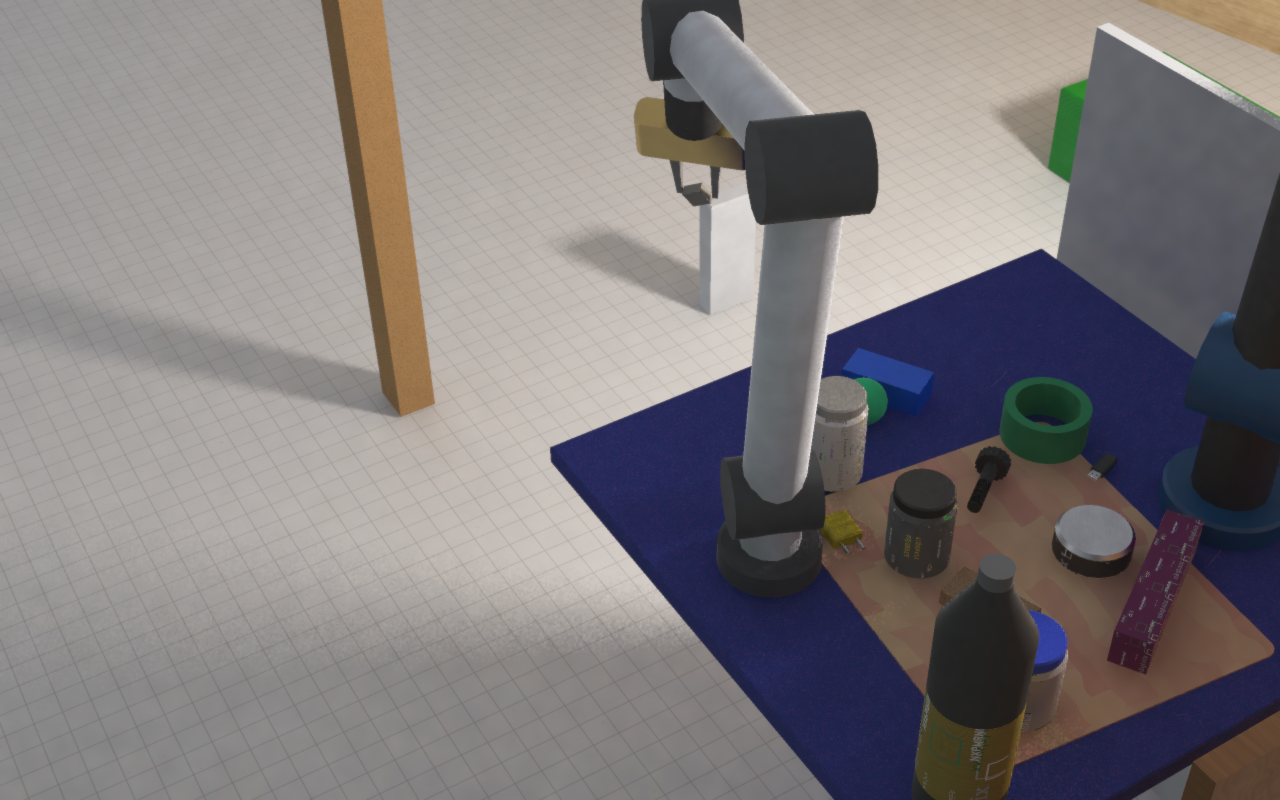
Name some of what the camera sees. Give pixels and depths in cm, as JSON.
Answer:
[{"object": "bolt", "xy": [988, 471], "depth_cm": 186.2}, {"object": "block", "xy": [894, 379], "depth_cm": 197.9}]

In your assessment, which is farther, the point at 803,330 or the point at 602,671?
the point at 602,671

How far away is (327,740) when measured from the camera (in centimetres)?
264.7

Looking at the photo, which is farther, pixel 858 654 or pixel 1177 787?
pixel 1177 787

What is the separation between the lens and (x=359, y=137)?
2838mm

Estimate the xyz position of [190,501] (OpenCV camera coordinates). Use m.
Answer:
(-0.839, 0.190, 3.080)

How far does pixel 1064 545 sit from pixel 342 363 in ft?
6.409

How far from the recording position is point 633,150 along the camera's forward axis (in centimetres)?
399.4

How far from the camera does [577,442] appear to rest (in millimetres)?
1958

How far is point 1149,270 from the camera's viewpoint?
213.9 centimetres

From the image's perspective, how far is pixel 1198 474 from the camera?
181.0cm

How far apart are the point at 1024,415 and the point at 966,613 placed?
644 millimetres

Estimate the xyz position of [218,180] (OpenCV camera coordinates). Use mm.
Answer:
(-1004, -523, 3928)

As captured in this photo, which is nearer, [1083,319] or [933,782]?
[933,782]

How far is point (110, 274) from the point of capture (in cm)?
364.2

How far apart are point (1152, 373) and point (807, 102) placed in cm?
224.6

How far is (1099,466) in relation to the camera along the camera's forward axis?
74.38 inches

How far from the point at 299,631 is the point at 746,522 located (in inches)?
53.37
